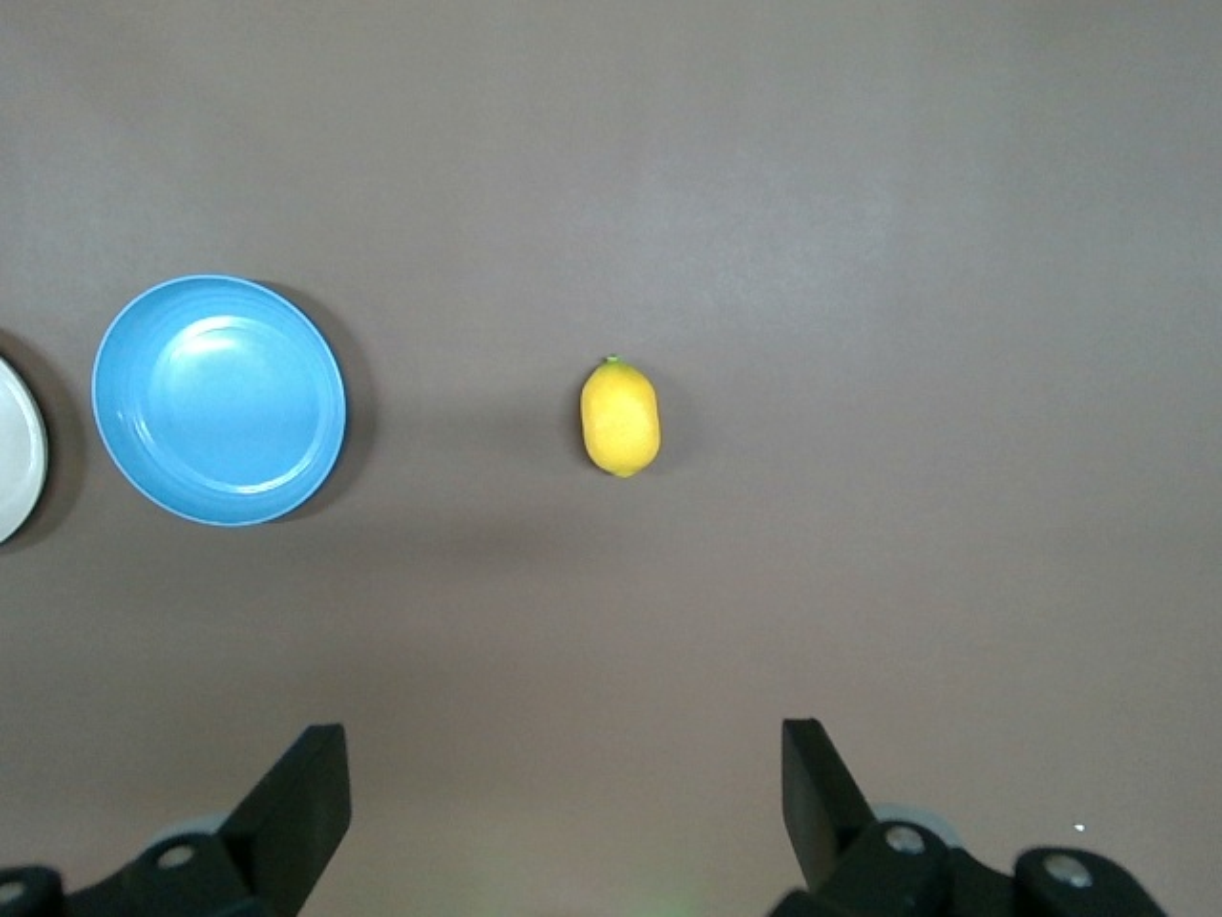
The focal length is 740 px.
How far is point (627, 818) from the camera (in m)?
0.667
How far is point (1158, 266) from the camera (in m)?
0.578
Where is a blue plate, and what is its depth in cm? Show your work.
Position in the image: (218, 386)
Opposite edges: (94, 400), (344, 400)
Size in the image = 344 - 94 = 250 px
True size ≈ 19.7 cm
Distance from the camera = focal length * true size / size in the image = 740 * 19.7 / 250 = 58.3 cm
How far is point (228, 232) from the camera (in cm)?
57.6
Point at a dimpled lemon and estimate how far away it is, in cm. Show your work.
Position in the image: (621, 428)
Opposite edges: (614, 355), (626, 477)
Size in the image = sqrt((626 - 614)^2 + (477 - 355)^2) = 123 px
True size ≈ 9.3 cm
Distance from the camera = focal length * true size / size in the image = 740 * 9.3 / 123 = 56.0 cm
